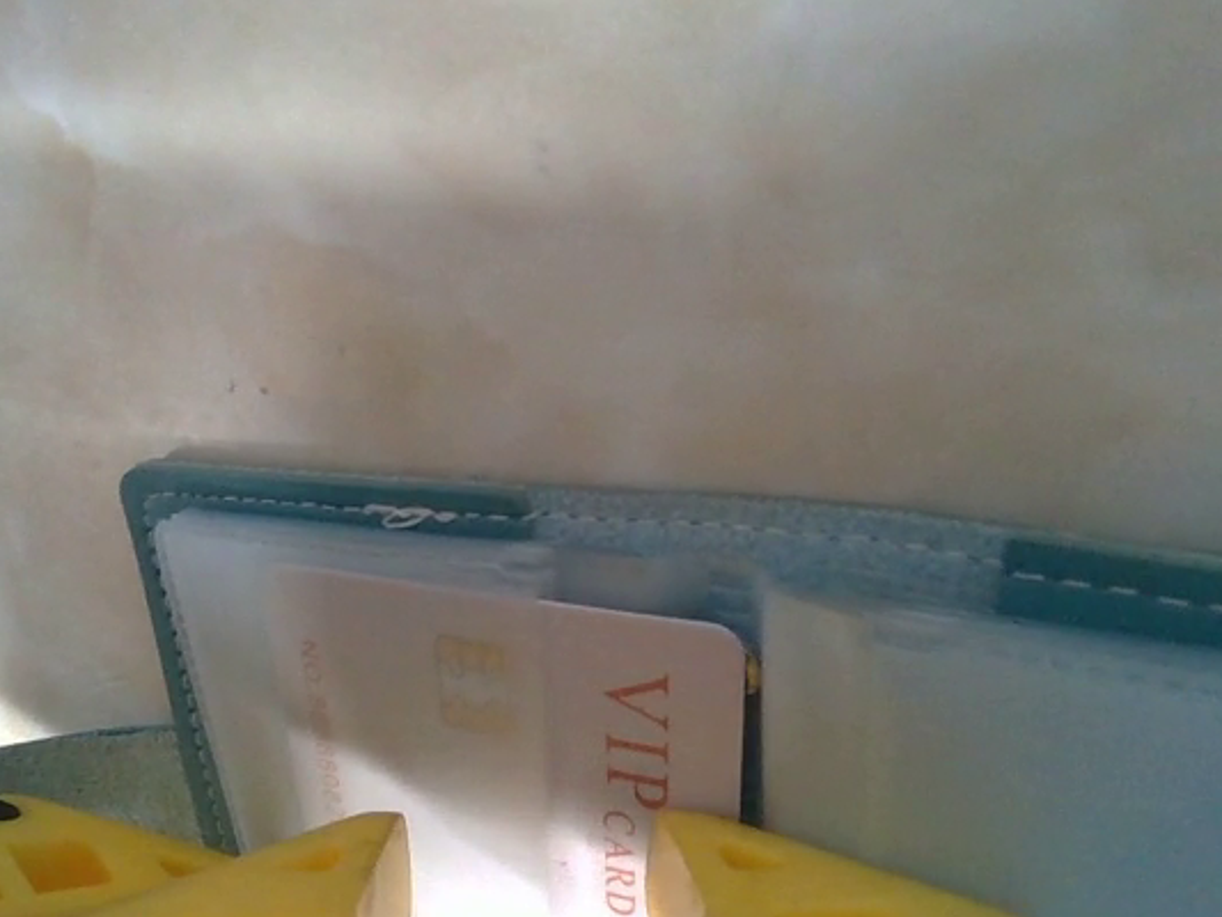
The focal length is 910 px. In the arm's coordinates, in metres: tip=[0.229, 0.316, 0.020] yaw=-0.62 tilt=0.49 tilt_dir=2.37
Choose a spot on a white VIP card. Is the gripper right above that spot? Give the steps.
White VIP card: pixel (519, 723)
Where the gripper would land: (548, 834)
Gap right in the picture: about -0.003 m
Gap up in the picture: about 0.013 m
Picture right, in the arm's axes = (cos(yaw), sin(yaw)) = (cos(-0.62), sin(-0.62)) = (0.814, -0.581)
Picture up, in the arm's axes = (-sin(yaw), cos(yaw)) = (0.581, 0.814)
Move = gap right * picture right + gap up * picture up = -0.003 * (0.814, -0.581) + 0.013 * (0.581, 0.814) = (0.005, 0.012) m
New position = tip + move = (0.229, 0.316) + (0.005, 0.012) = (0.234, 0.328) m
Distance to move = sqrt(0.005^2 + 0.012^2) = 0.013 m
Lined up (within 0.02 m)? 0.013 < 0.02, so yes
